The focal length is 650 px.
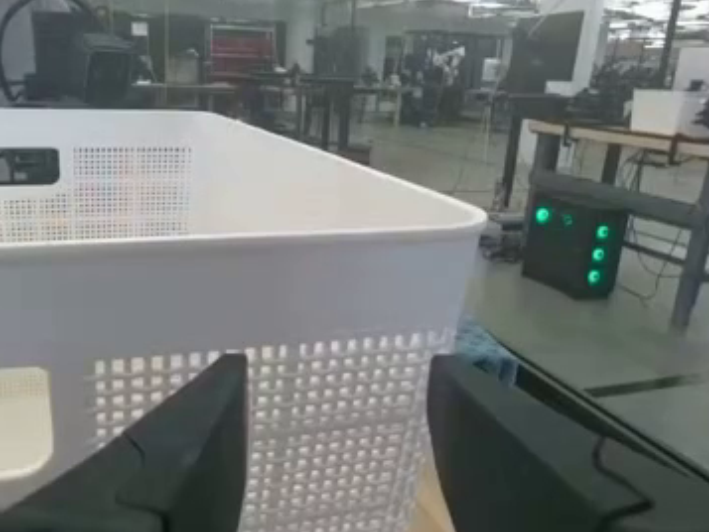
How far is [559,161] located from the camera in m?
4.262

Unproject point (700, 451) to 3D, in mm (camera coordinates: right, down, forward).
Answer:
(1151, 628, 2302)

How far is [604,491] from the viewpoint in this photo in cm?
6.5

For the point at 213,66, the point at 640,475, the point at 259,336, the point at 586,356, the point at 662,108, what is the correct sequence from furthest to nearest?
the point at 213,66 > the point at 662,108 > the point at 586,356 > the point at 259,336 > the point at 640,475

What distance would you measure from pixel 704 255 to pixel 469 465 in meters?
3.765

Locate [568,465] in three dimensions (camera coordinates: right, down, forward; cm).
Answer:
(2.2, 2.1, 7.0)

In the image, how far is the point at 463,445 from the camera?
92 millimetres

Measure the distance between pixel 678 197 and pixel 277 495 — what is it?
390.8 centimetres

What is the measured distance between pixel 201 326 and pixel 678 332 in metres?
3.609

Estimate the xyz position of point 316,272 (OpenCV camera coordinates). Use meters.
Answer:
(-0.009, 0.002, 0.145)

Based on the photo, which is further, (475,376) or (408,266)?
(408,266)

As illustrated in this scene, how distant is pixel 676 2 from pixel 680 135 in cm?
150.5

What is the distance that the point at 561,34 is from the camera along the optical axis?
15.552ft

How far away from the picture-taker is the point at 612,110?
14.476 ft

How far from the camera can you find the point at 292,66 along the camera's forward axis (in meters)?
5.121

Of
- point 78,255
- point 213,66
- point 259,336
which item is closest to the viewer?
point 78,255

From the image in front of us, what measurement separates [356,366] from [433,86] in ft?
17.742

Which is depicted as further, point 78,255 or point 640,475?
point 78,255

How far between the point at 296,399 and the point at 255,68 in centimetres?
520.3

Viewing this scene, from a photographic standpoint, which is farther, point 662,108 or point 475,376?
point 662,108

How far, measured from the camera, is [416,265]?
15.6 cm

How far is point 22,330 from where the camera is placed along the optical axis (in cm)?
12.0

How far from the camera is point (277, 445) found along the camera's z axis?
0.522ft
